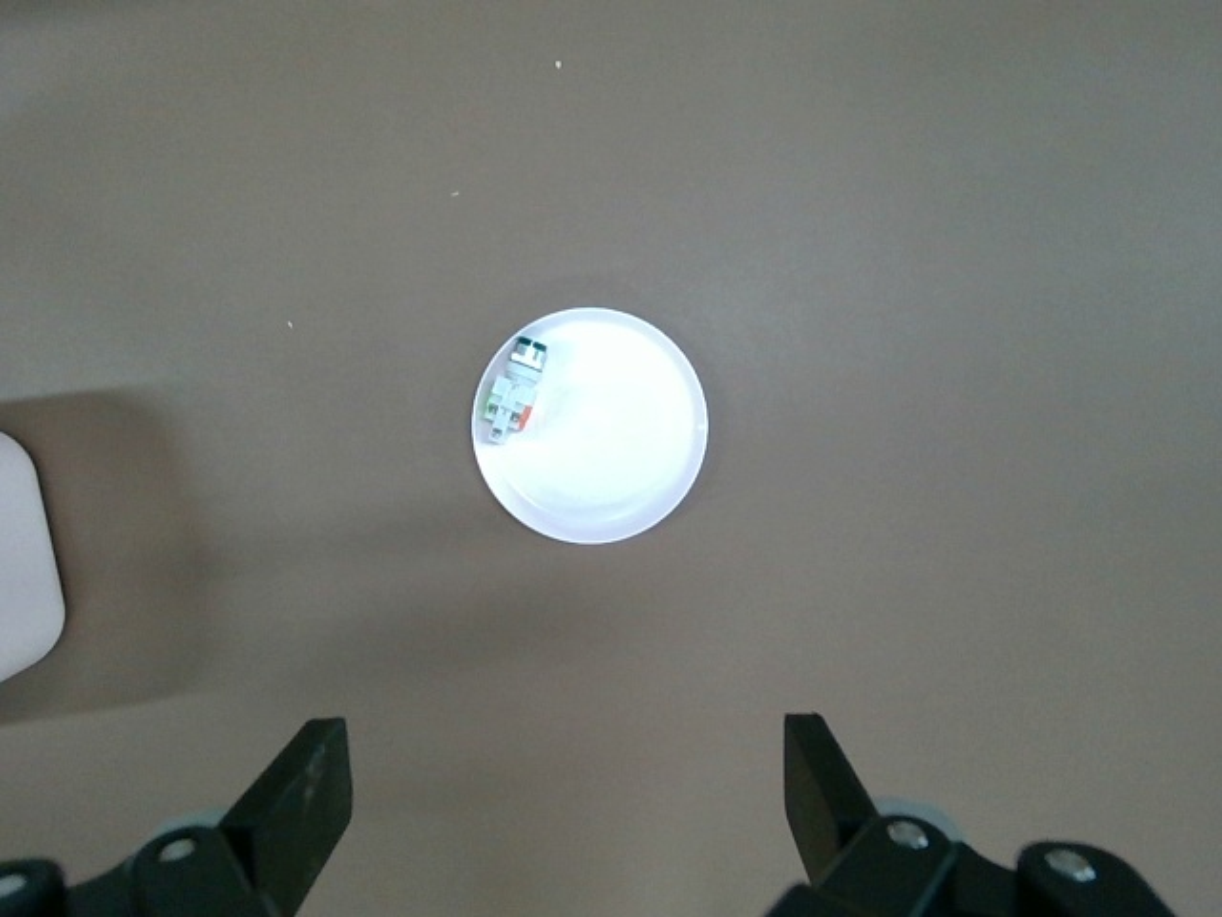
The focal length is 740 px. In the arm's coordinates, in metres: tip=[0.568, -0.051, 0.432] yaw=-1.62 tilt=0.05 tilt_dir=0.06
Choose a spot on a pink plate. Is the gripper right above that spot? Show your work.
Pink plate: pixel (632, 495)
Going straight down, the gripper lands at: (600, 500)
Error right in the picture ≈ 0.027 m
Error up in the picture ≈ 0.003 m
Picture right, in the arm's axes = (cos(yaw), sin(yaw)) = (cos(-1.62), sin(-1.62)) = (-0.049, -0.999)
Picture up, in the arm's axes = (-sin(yaw), cos(yaw)) = (0.999, -0.049)
Move = error right * picture right + error up * picture up = 0.027 * (-0.049, -0.999) + 0.003 * (0.999, -0.049) = (0.002, -0.027) m
New position = tip + move = (0.568, -0.051) + (0.002, -0.027) = (0.570, -0.078) m
Distance to move = sqrt(0.002^2 + (-0.027)^2) = 0.027 m
Lined up (within 0.02 m)? 0.027 >= 0.02, so no
